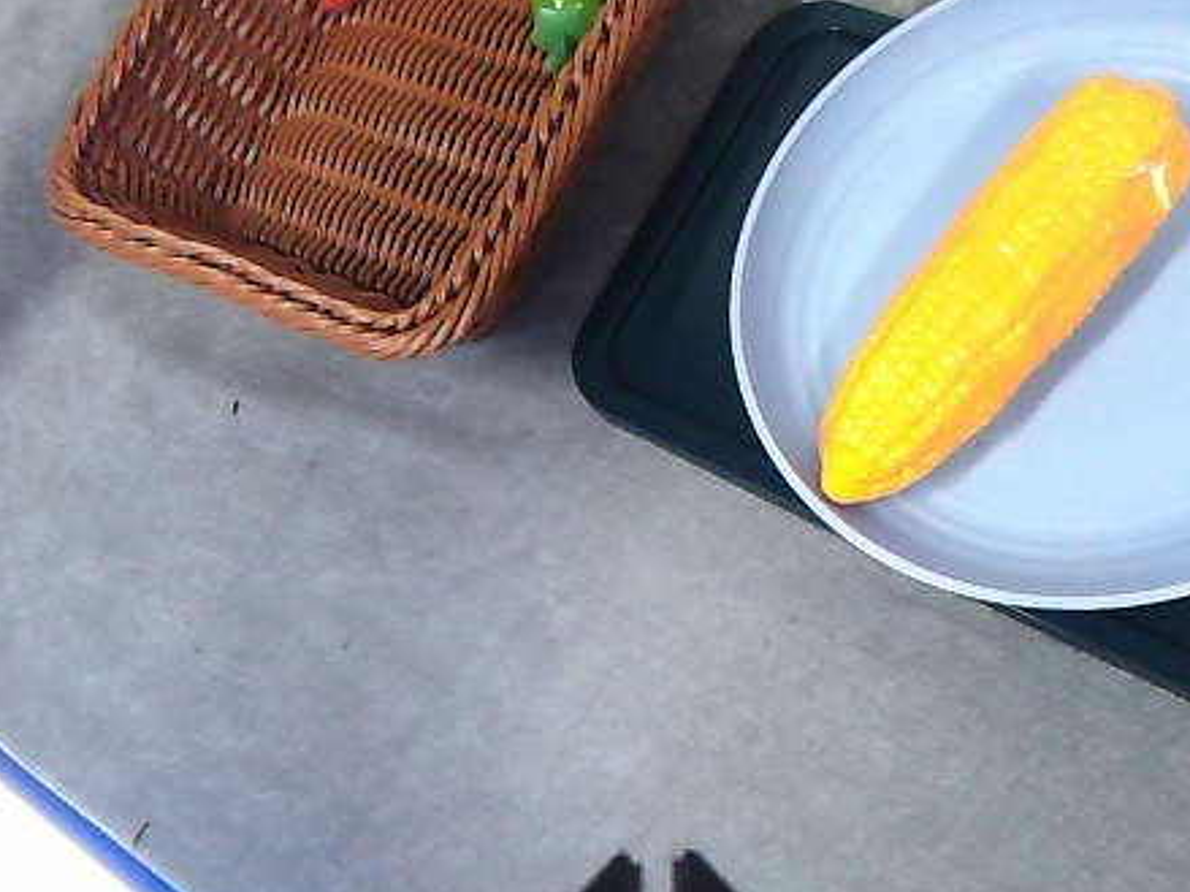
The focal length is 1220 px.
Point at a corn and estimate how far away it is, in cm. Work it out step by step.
Pixel: (1091, 185)
Edges: (830, 496), (1166, 92)
Size in the image = √((1166 - 830)² + (496 - 92)²) = 525 px
Real size ≈ 13.8 cm
Depth = focal length · real size / size in the image = 1220 · 13.8 / 525 = 32.1 cm
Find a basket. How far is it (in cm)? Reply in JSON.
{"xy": [353, 172], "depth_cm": 46.1}
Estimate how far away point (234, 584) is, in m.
0.440
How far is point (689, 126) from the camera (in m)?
0.434
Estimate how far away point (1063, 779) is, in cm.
33.4
